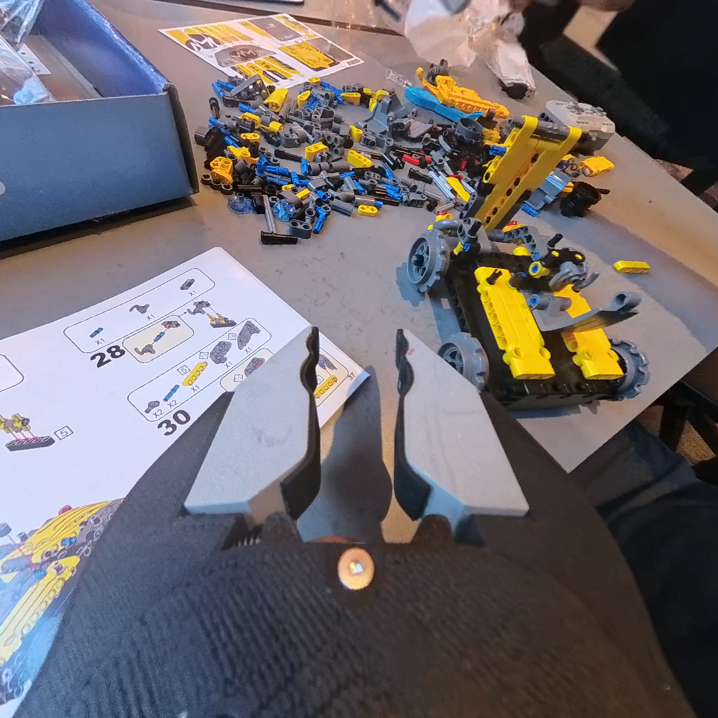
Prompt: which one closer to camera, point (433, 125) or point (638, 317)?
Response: Point (638, 317).

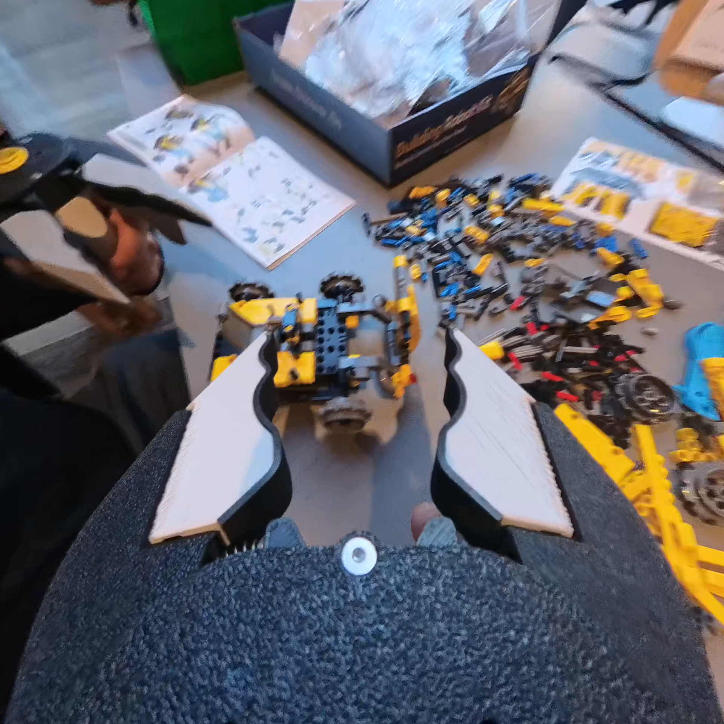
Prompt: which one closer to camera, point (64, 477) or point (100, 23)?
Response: Point (64, 477).

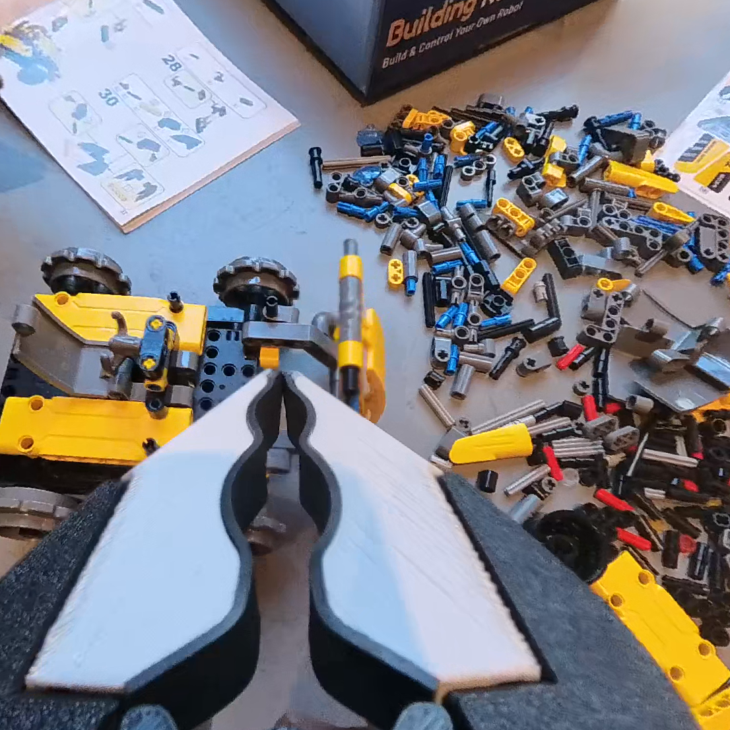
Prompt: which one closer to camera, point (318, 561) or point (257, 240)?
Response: Point (318, 561).

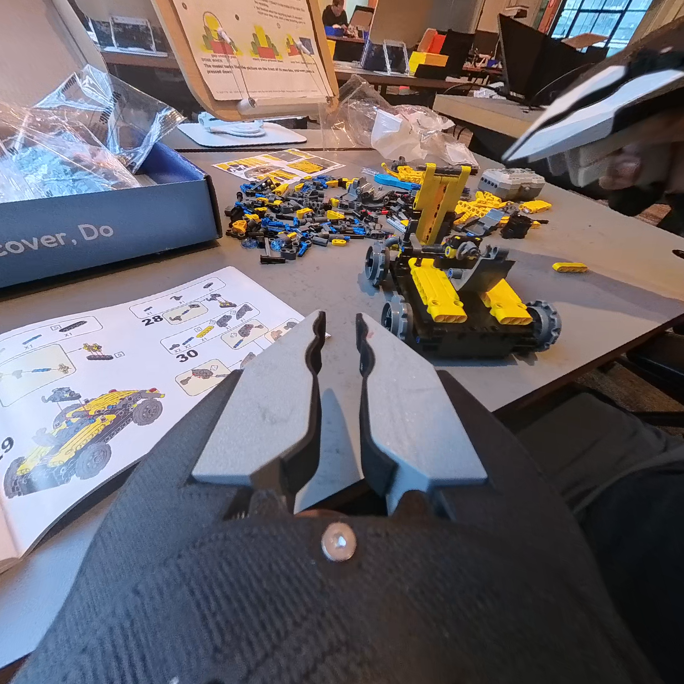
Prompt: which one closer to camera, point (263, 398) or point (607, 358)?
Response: Point (263, 398).

